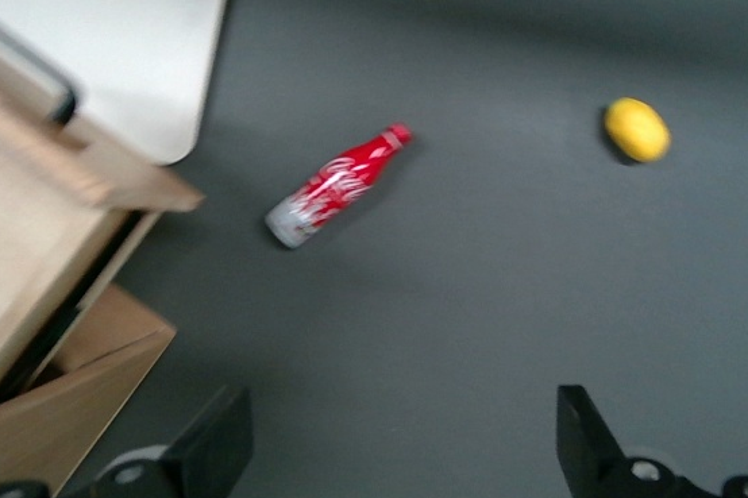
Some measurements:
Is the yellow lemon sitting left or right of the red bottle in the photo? Right.
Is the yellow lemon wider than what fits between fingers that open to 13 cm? No.
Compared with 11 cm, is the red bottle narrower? Yes.
